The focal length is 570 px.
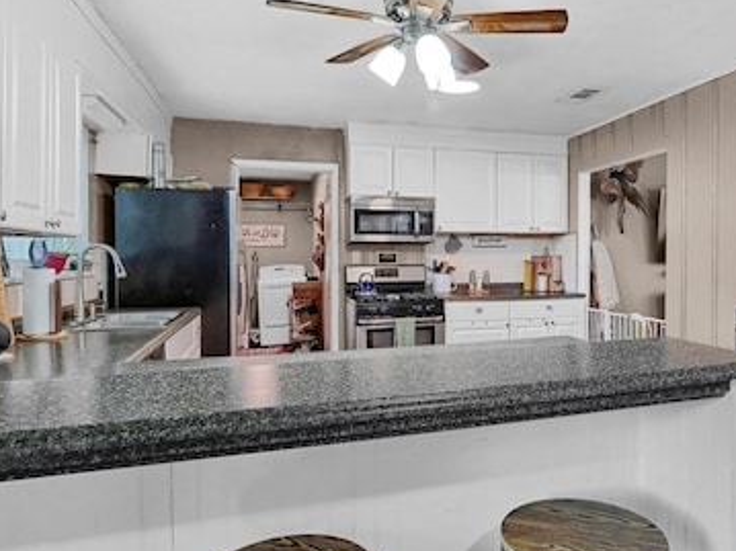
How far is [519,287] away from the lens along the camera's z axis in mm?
5467

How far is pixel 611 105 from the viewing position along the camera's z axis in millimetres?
4073

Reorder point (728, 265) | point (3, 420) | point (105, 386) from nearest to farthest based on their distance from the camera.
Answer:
point (3, 420), point (105, 386), point (728, 265)

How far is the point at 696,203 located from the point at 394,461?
3.28 meters

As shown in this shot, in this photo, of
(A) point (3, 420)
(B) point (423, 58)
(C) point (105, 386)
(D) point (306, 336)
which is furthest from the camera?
(D) point (306, 336)

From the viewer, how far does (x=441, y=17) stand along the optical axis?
2.27 meters

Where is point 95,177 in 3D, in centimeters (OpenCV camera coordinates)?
(-160, -60, 361)

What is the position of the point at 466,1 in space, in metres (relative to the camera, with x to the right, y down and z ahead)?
(0.45, -1.23, 2.46)

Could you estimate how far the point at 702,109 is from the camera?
136 inches

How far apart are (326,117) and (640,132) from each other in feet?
8.22

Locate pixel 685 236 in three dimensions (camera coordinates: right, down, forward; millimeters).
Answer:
(2218, -272, 3678)

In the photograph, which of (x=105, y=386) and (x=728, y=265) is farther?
(x=728, y=265)

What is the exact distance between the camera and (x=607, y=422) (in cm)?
137

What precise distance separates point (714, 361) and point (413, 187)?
3.93 m

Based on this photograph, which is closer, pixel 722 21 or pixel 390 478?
pixel 390 478

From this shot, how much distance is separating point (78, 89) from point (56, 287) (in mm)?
846

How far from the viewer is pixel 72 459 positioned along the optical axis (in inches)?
33.8

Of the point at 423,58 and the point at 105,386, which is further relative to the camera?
the point at 423,58

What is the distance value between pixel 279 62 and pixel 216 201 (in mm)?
960

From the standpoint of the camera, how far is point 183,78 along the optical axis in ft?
12.4

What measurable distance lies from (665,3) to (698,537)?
2254mm

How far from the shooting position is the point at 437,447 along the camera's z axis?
4.20 feet

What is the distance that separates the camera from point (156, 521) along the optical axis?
1125 mm
